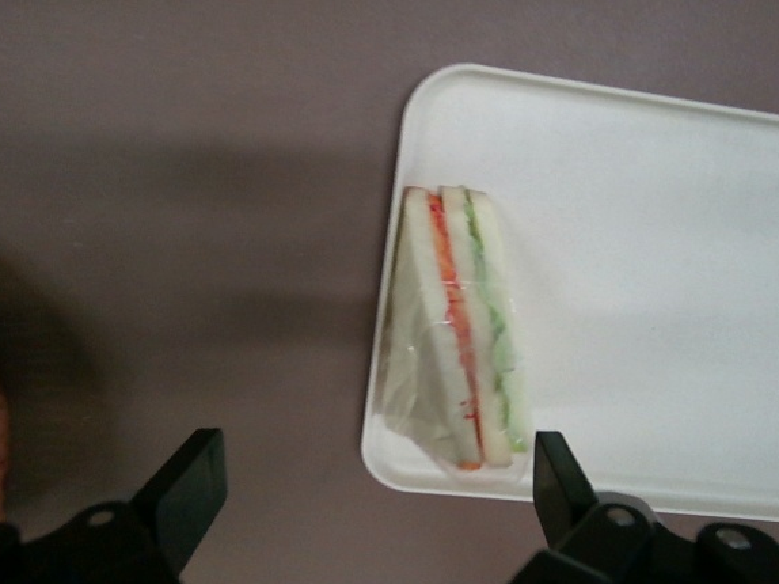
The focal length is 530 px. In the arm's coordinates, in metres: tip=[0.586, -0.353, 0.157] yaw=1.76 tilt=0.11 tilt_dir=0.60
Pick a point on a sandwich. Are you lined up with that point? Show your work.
Sandwich: pixel (460, 329)
Spot straight below the gripper: (389, 288)
Gap right in the image ≈ 0.035 m
Gap up in the image ≈ -0.004 m
Image right, in the arm's axes = (cos(yaw), sin(yaw)) = (cos(1.76), sin(1.76)) = (-0.188, 0.982)
Image up, in the arm's axes = (-sin(yaw), cos(yaw)) = (-0.982, -0.188)
Move = gap right * image right + gap up * image up = 0.035 * (-0.188, 0.982) + (-0.004) * (-0.982, -0.188) = (-0.003, 0.035) m
Target = tip + move = (0.586, -0.353) + (-0.003, 0.035) = (0.583, -0.318) m
Distance to move = sqrt((-0.003)^2 + 0.035^2) = 0.035 m
Lined up (within 0.02 m)? 0.035 >= 0.02, so no
